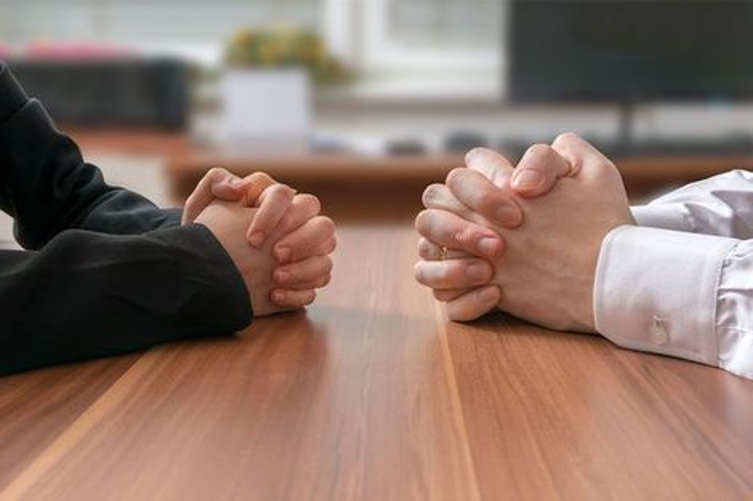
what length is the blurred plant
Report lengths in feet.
0.7
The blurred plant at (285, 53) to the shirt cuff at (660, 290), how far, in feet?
6.5
